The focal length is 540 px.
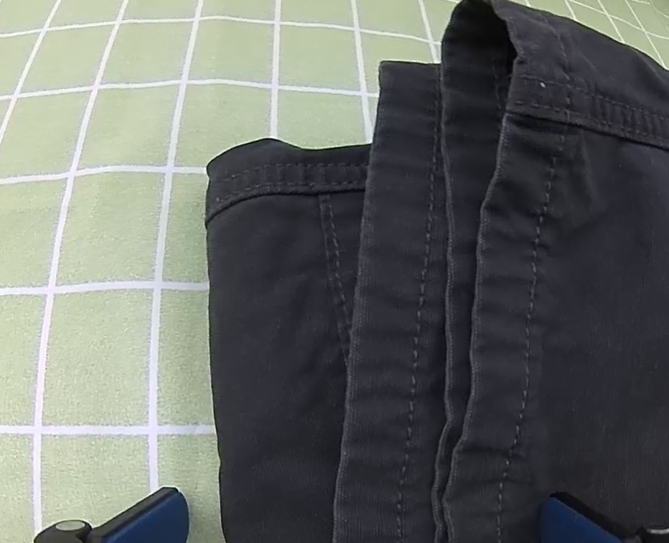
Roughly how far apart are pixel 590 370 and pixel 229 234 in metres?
0.116

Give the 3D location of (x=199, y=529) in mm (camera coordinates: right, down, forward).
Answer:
(-46, 82, 155)

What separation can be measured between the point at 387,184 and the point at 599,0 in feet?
1.238

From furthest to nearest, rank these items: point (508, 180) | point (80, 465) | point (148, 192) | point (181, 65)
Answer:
point (181, 65) > point (148, 192) > point (80, 465) > point (508, 180)

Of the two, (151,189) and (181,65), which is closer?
(151,189)

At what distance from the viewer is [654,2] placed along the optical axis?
420mm

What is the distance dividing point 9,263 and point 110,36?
13.5cm

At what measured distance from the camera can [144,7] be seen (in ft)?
0.845

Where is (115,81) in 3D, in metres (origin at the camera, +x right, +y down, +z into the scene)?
(-0.105, -0.095, 0.230)

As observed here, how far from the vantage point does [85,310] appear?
7.07 inches

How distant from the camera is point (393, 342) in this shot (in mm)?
148

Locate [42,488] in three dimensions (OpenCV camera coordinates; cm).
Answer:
(-10.0, 6.8, 14.9)

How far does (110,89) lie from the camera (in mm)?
228

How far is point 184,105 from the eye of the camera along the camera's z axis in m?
0.231

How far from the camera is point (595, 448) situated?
133 mm

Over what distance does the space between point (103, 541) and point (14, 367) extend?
104 mm

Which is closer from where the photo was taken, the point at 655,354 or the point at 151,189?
the point at 655,354

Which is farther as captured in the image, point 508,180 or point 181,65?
point 181,65

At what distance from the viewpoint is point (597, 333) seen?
13.5cm

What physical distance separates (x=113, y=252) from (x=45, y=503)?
0.095 metres

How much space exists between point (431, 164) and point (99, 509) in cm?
15.3

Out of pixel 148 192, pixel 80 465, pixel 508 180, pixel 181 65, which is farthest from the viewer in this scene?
pixel 181 65

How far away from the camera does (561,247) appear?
0.136m
